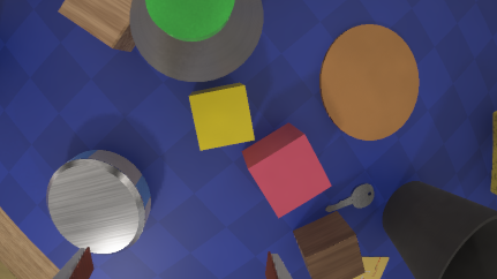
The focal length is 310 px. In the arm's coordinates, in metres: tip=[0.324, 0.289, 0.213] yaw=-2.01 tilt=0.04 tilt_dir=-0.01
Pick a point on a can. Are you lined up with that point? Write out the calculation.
Can: at (99, 202)
Spot straight below the gripper: (195, 153)
Gap right in the image ~ -0.072 m
Gap up in the image ~ -0.030 m
Image right, in the arm's axes = (cos(yaw), sin(yaw)) = (cos(-2.01), sin(-2.01)) = (-0.425, -0.905)
Image up, in the arm's axes = (-sin(yaw), cos(yaw)) = (0.905, -0.425)
Move = gap right * image right + gap up * image up = -0.072 * (-0.425, -0.905) + (-0.030) * (0.905, -0.425) = (0.003, 0.078) m
New position = tip + move = (0.324, 0.289) + (0.003, 0.078) = (0.327, 0.367) m
Length of the move = sqrt(0.003**2 + 0.078**2) = 0.078 m
Lined up (within 0.02 m)? 0.078 >= 0.02, so no
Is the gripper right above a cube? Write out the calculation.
Cube: at (222, 115)
Spot straight below the gripper: (195, 153)
Gap right in the image ~ 0.019 m
Gap up in the image ~ 0.037 m
Image right, in the arm's axes = (cos(yaw), sin(yaw)) = (cos(-2.01), sin(-2.01)) = (-0.425, -0.905)
Image up, in the arm's axes = (-sin(yaw), cos(yaw)) = (0.905, -0.425)
Move = gap right * image right + gap up * image up = 0.019 * (-0.425, -0.905) + 0.037 * (0.905, -0.425) = (0.025, -0.033) m
New position = tip + move = (0.324, 0.289) + (0.025, -0.033) = (0.349, 0.256) m
Length of the move = sqrt(0.025**2 + (-0.033)**2) = 0.041 m
Lined up (within 0.02 m)? 0.041 >= 0.02, so no
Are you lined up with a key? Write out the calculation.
Key: at (355, 197)
Spot straight below the gripper: (195, 153)
Gap right in the image ~ 0.143 m
Gap up in the image ~ -0.040 m
Image right, in the arm's axes = (cos(yaw), sin(yaw)) = (cos(-2.01), sin(-2.01)) = (-0.425, -0.905)
Image up, in the arm's axes = (-sin(yaw), cos(yaw)) = (0.905, -0.425)
Move = gap right * image right + gap up * image up = 0.143 * (-0.425, -0.905) + (-0.040) * (0.905, -0.425) = (-0.097, -0.112) m
New position = tip + move = (0.324, 0.289) + (-0.097, -0.112) = (0.227, 0.177) m
Length of the move = sqrt((-0.097)**2 + (-0.112)**2) = 0.148 m
Lined up (within 0.02 m)? 0.148 >= 0.02, so no
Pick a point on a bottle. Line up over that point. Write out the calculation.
Bottle: at (196, 13)
Spot straight below the gripper: (195, 153)
Gap right in the image ~ 0.007 m
Gap up in the image ~ 0.086 m
Image right, in the arm's axes = (cos(yaw), sin(yaw)) = (cos(-2.01), sin(-2.01)) = (-0.425, -0.905)
Image up, in the arm's axes = (-sin(yaw), cos(yaw)) = (0.905, -0.425)
Move = gap right * image right + gap up * image up = 0.007 * (-0.425, -0.905) + 0.086 * (0.905, -0.425) = (0.075, -0.043) m
New position = tip + move = (0.324, 0.289) + (0.075, -0.043) = (0.399, 0.246) m
Length of the move = sqrt(0.075**2 + (-0.043)**2) = 0.086 m
Already lined up (within 0.02 m)? 0.086 >= 0.02, so no
